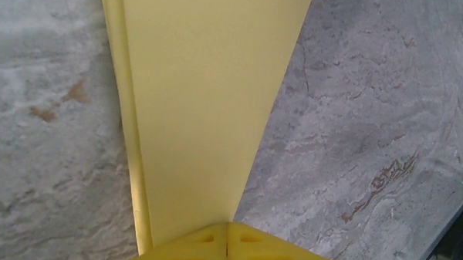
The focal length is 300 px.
How far forward must the end effector still travel before its fingertips draw level with the yellow paper @ (214, 10) (centimetres)? Round it.
1 cm
With a tolerance of 2.8 cm, is the gripper pointed at the yellow paper @ (214, 10)?
a: No
b: Yes
a
